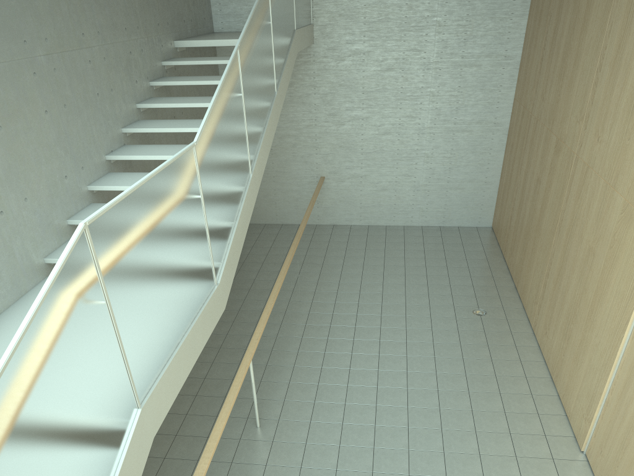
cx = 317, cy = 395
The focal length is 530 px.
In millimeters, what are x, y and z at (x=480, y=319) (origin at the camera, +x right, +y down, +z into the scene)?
(2115, -986, 6819)

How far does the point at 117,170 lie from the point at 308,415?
3.25 metres

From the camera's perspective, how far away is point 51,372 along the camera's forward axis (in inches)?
82.0

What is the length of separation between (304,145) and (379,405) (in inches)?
226

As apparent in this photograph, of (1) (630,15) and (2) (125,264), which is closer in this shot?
(2) (125,264)

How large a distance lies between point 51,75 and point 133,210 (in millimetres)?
2721

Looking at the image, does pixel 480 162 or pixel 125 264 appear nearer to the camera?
pixel 125 264

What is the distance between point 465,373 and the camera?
587 centimetres

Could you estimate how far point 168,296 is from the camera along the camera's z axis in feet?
10.4

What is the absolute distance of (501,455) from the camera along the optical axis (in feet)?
15.8

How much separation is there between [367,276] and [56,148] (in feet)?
15.0

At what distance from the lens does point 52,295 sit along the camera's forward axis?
6.78 ft

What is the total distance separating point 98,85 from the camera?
5065mm

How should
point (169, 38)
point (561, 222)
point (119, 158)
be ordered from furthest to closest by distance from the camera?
point (169, 38) > point (561, 222) > point (119, 158)

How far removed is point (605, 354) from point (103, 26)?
219 inches

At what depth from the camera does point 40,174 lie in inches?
169

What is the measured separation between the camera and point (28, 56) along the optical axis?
4.09 meters

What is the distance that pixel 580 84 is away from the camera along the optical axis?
5.32 meters

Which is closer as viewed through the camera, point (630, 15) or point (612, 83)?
point (630, 15)

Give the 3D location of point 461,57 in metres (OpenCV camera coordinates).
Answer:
(2.20, -5.13, 8.00)

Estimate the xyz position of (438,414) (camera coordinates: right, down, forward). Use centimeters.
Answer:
(122, 19, 531)

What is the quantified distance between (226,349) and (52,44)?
330 centimetres

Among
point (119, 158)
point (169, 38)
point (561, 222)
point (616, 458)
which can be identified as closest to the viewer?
point (616, 458)
